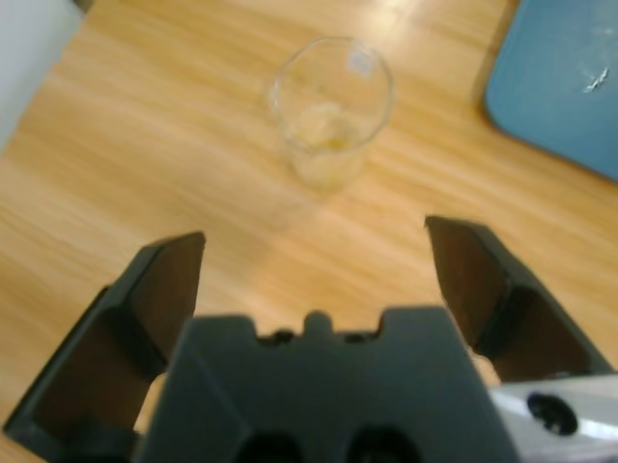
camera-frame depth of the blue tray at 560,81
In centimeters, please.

around 24.7 cm

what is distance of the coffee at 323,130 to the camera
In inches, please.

around 10.0 in

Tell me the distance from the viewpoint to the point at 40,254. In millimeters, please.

around 261 mm

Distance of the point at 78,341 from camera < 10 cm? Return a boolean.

true

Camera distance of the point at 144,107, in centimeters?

around 26.8 cm

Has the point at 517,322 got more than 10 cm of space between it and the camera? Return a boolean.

false

